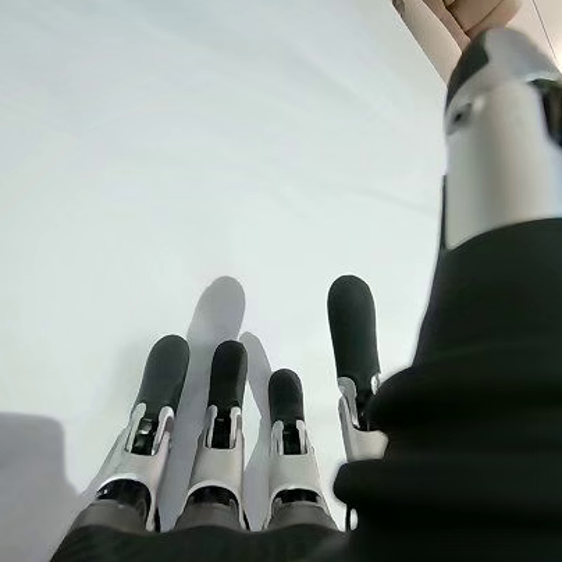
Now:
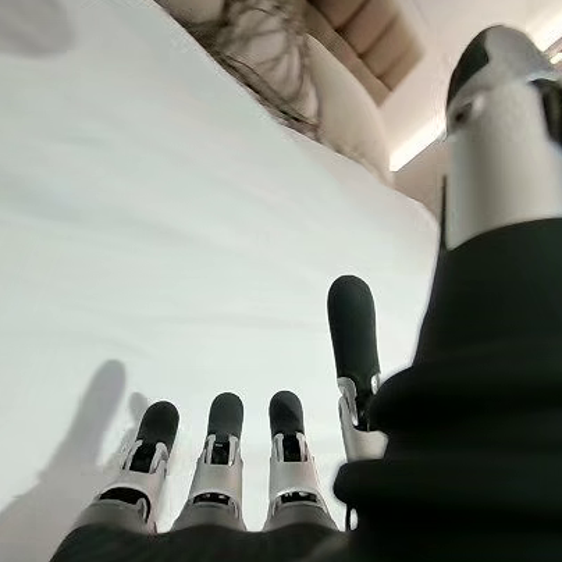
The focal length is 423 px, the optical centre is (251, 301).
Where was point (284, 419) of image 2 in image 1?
on the gripper
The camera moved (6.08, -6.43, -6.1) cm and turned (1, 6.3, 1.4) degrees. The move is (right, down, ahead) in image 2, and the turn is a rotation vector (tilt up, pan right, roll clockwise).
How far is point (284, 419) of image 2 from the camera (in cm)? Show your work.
Match in image 1: it moves with the camera, so can't triangulate
Depth by eye ≈ 12.7 cm
